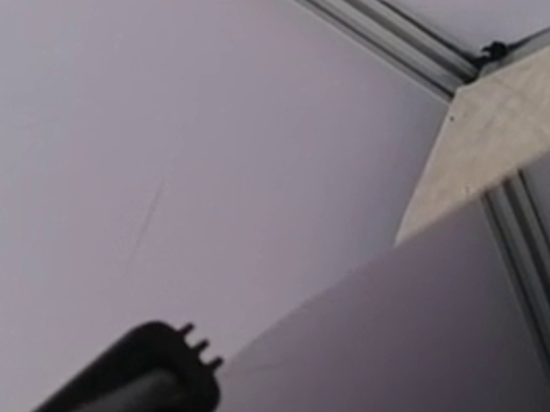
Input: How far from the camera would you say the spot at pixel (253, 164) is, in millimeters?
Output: 852 mm.
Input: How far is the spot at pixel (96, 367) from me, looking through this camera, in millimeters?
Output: 219 mm.
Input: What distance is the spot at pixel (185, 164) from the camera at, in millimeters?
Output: 829 mm.
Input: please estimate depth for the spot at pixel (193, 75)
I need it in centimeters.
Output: 84.6 cm.
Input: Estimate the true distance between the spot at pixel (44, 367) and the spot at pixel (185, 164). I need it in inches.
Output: 7.6 in.
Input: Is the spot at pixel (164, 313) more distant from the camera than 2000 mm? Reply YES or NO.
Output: NO.
